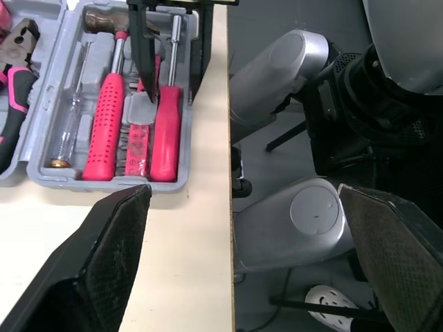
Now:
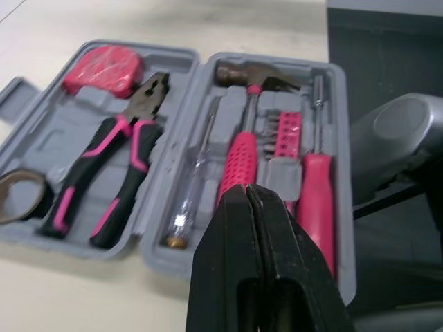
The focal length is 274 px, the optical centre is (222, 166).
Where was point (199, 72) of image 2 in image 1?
[68, 19]
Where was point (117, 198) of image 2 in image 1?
[2, 136]
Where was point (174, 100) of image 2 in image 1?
[46, 47]
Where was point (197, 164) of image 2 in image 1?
[73, 103]
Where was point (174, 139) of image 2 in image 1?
[49, 83]
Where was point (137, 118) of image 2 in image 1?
[10, 65]
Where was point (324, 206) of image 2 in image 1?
[172, 126]
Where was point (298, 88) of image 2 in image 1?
[158, 33]
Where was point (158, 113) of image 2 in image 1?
[32, 60]
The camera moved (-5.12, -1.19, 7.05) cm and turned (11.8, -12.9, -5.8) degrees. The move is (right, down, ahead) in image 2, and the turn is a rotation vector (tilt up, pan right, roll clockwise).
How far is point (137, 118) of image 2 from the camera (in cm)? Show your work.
In image 1: (10, 65)
Lens distortion: small
With the camera's turn undone = (10, 65) rotated by (-11.8, 12.9, 5.8) degrees = (109, 119)
Disparity in x = 109 − 137 = -28 px
Pixels from centre = 109 − 222 = -113 px
Depth = (focal length × move right − pixels from centre × move ahead) ÷ disparity = (274 × (-5.12) − (-113) × 7.05) ÷ (-28) = (-1402.88 − (-796.65)) ÷ (-28) = -606.23 ÷ (-28) = 21.7 cm
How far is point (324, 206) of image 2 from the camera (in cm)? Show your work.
In image 1: (172, 126)
Lens distortion: small
With the camera's turn undone = (172, 126) rotated by (-11.8, 12.9, 5.8) degrees = (236, 181)
Disparity in x = 236 − 324 = -88 px
Pixels from centre = 236 − 222 = 14 px
Depth = (focal length × move right − pixels from centre × move ahead) ÷ disparity = (274 × (-5.12) − 14 × 7.05) ÷ (-88) = (-1402.88 − 98.7) ÷ (-88) = -1501.58 ÷ (-88) = 17.1 cm
